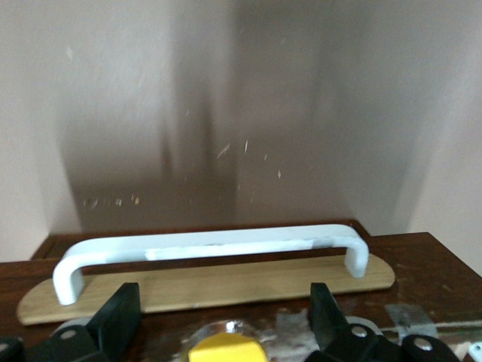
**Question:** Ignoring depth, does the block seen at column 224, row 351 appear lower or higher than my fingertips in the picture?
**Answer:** lower

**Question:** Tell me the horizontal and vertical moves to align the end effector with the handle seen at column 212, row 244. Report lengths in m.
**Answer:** left by 0.005 m, up by 0.034 m

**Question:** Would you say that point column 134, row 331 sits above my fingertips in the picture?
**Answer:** no

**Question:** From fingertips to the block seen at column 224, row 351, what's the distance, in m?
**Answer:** 0.039 m

